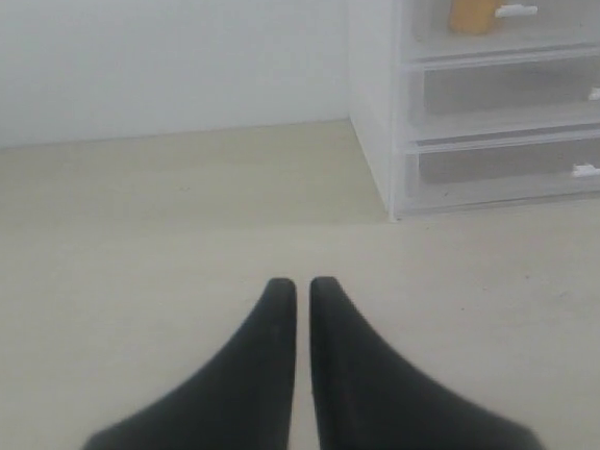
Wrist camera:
farther object (pixel (574,329) | pixel (102,97)) ... pixel (102,97)
pixel (131,80) distance from lens ... 0.63 meters
lens-to-pixel (500,102) distance ... 0.43 meters
farthest of pixel (54,52) and pixel (230,361) ... pixel (54,52)
distance camera to pixel (326,116) ... 0.67 meters
pixel (500,102)–pixel (102,97) distance ... 0.47 meters
point-to-point distance pixel (131,80)–pixel (326,116) ... 0.25 meters
